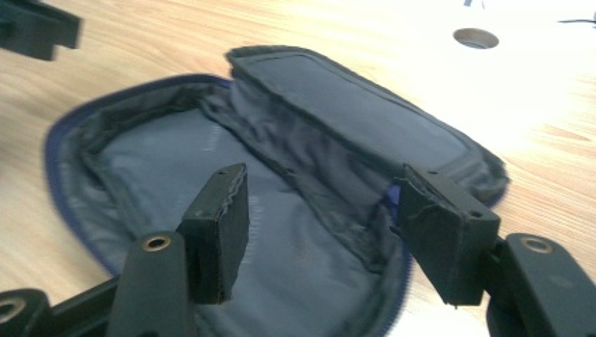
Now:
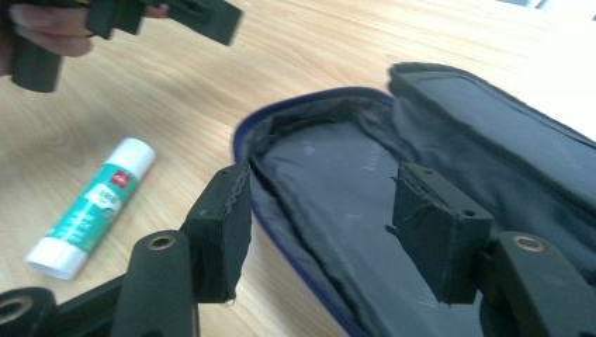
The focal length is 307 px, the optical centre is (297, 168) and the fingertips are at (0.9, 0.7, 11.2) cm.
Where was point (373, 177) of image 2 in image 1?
[212, 157]
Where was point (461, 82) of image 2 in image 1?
[301, 60]
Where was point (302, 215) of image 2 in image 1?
[133, 203]
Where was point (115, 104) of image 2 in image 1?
out of view
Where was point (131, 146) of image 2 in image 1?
out of view
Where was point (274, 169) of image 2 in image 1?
[109, 163]
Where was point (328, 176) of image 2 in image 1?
[165, 162]
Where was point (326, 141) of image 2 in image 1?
[169, 129]
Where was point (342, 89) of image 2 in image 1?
[178, 77]
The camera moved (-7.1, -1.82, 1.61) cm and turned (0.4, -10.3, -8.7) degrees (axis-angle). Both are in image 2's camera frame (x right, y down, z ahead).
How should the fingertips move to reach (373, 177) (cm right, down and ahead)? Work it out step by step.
Match in image 1: (212, 157)
Lens distortion: small
With the camera's turn undone = (212, 157) rotated by (-0.4, 10.3, 8.7) degrees = (271, 151)
Shift in x = 271 − 373 = -102 px
Pixels from centre = 271 − 297 = -26 px
Depth = (focal length × move right − pixels from centre × move ahead) / shift = (307 × (-7.1) − (-26) × 1.61) / (-102) = (-2179.7 − (-41.86)) / (-102) = -2137.84 / (-102) = 21.0 cm
Right of the camera = (x − centre x) × depth / focal length = (373 − 297) × 21.0 / 307 = 5.2 cm
Down from the camera = (y − centre y) × depth / focal length = (177 − 168) × 21.0 / 307 = 0.6 cm
From the fingertips = (right, down, depth) − fingertips = (5.2, 0.6, 21.0) − (0.9, 0.7, 11.2) = (4.3, -0.1, 9.8) cm
Between the fingers? no
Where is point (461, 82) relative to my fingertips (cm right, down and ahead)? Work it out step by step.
Match in image 1: (301, 60)
Lens distortion: small
With the camera's turn undone = (301, 60) rotated by (-0.4, 10.3, 8.7) degrees = (373, 66)
Shift in x = 373 − 461 = -88 px
Pixels from centre = 373 − 297 = 76 px
Depth = (focal length × move right − pixels from centre × move ahead) / shift = (307 × (-7.1) − 76 × 1.61) / (-88) = (-2179.7 − 122.36) / (-88) = -2302.06 / (-88) = 26.2 cm
Right of the camera ≈ 14.2 cm
Down from the camera ≈ -7.4 cm
From the fingertips = (right, down, depth) − fingertips = (14.2, -7.4, 26.2) − (0.9, 0.7, 11.2) = (13.3, -8.1, 15.0) cm
Between the fingers? no
